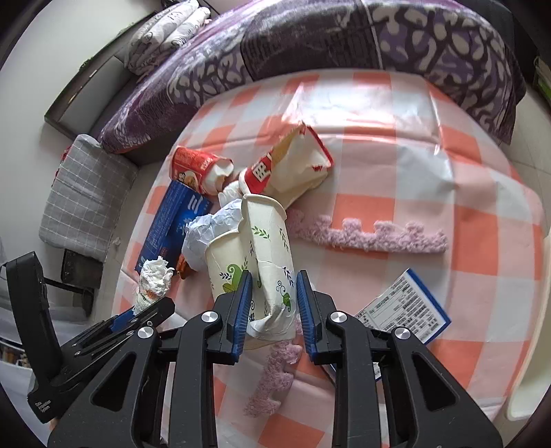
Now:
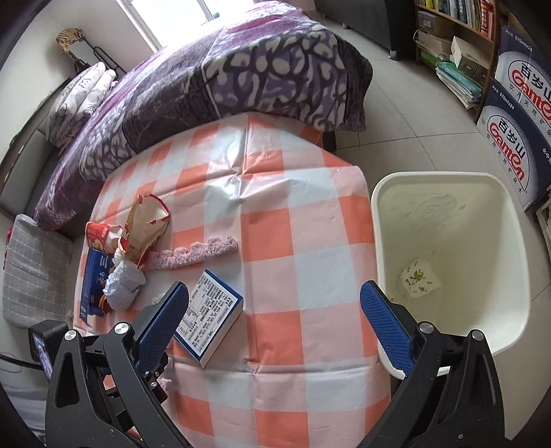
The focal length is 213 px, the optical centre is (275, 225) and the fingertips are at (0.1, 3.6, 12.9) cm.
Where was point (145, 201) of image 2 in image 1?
[305, 135]
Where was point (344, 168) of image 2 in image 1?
[529, 190]
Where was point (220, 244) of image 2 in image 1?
[430, 239]
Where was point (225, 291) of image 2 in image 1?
[432, 308]
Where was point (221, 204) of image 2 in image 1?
[428, 179]
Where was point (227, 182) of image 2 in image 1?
[430, 152]
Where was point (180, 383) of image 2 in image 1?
[287, 405]
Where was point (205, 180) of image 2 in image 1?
[393, 136]
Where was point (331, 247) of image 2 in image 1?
[525, 278]
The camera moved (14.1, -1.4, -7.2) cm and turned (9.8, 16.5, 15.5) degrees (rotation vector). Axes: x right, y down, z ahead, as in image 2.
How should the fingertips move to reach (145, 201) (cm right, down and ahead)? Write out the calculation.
In image 1: (305, 135)
Lens distortion: too large to triangulate
Estimated depth ≈ 26.1 cm
Right of the camera ≈ -18.6 cm
Down from the camera ≈ -3.4 cm
Offset = (right, down, depth) − fingertips = (-18.6, -3.4, 26.1) − (0.1, 3.6, 12.9) = (-18.7, -7.0, 13.2) cm
Between the fingers? no
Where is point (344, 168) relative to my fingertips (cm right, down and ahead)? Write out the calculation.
In image 1: (529, 190)
Lens distortion: too large to triangulate
Estimated depth ≈ 25.5 cm
Right of the camera ≈ 8.8 cm
Down from the camera ≈ -7.3 cm
Offset = (right, down, depth) − fingertips = (8.8, -7.3, 25.5) − (0.1, 3.6, 12.9) = (8.7, -10.9, 12.6) cm
Between the fingers? no
